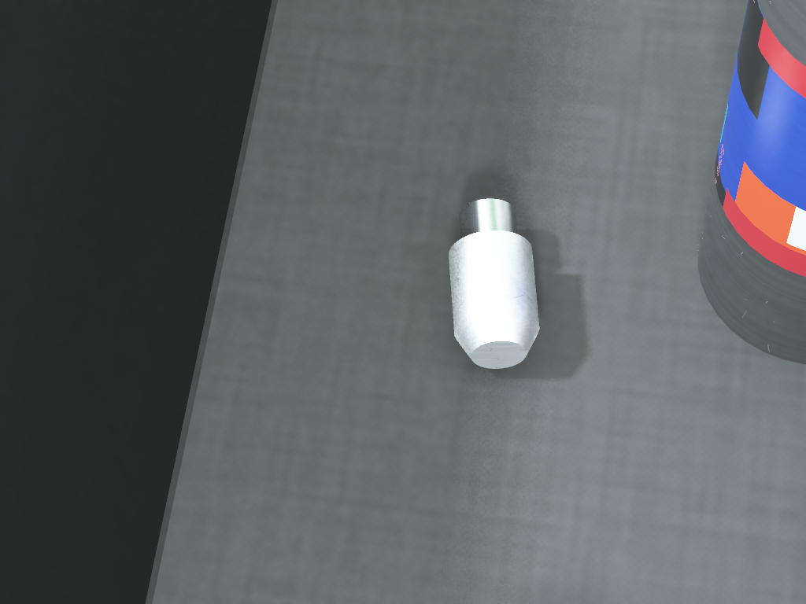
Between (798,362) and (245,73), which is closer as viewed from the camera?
(798,362)

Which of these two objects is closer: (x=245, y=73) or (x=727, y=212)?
(x=727, y=212)

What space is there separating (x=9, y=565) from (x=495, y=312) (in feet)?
0.596

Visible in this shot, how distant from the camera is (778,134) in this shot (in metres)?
0.538

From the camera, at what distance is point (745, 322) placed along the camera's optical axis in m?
0.604

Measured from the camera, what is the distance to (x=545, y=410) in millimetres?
601

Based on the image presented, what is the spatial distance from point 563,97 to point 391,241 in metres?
0.065

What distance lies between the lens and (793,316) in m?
0.590

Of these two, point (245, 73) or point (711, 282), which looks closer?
point (711, 282)

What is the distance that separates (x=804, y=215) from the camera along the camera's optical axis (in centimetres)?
55.4

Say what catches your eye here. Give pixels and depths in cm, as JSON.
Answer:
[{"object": "plug", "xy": [493, 285], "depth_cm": 59.4}]

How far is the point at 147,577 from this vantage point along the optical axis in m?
0.937

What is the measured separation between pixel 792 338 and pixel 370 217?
11.5 centimetres

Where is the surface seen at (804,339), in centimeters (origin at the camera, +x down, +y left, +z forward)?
(0.9, -10.0, 59.8)

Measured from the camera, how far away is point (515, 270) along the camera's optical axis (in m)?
0.598

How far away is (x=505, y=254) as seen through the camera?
23.60 inches

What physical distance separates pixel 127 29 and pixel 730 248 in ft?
0.834

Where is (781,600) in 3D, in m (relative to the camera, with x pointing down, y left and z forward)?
(0.071, -0.091, 0.574)
